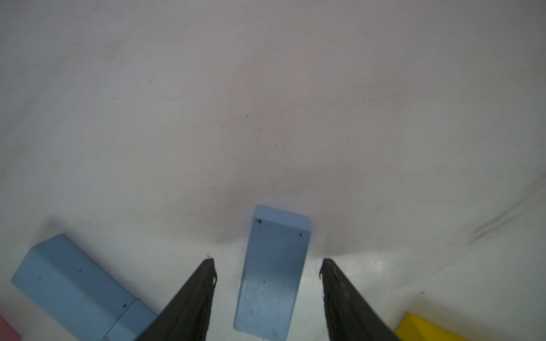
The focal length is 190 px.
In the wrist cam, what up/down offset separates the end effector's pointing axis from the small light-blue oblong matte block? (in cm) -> up: 0.5 centimeters
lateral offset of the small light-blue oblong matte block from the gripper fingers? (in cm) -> right: 0.3 centimeters
